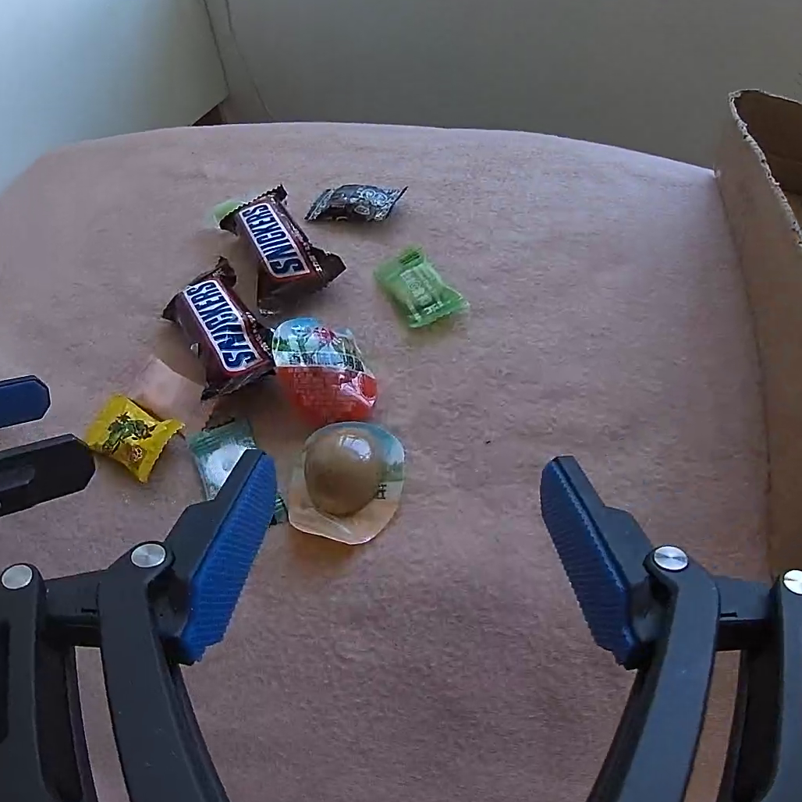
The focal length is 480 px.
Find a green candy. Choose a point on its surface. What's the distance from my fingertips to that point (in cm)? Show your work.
Where the fingertips would meet: at (407, 470), depth ≈ 12.9 cm
Green candy: at (416, 286), depth ≈ 20.1 cm
Ahead = object depth - fingertip depth = 20.1 - 12.9 = 7.2 cm
Right of the fingertips ≈ 0.4 cm
Down from the fingertips ≈ -5.8 cm
Distance = √(ahead² + right² + down²) = √(7.2² + 0.4² + (-5.8)²) = 9.3 cm
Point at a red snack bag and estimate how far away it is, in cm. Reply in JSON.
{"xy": [324, 377], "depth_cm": 16.5}
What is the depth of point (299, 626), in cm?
12.2
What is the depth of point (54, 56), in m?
0.398
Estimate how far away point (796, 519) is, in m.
0.102
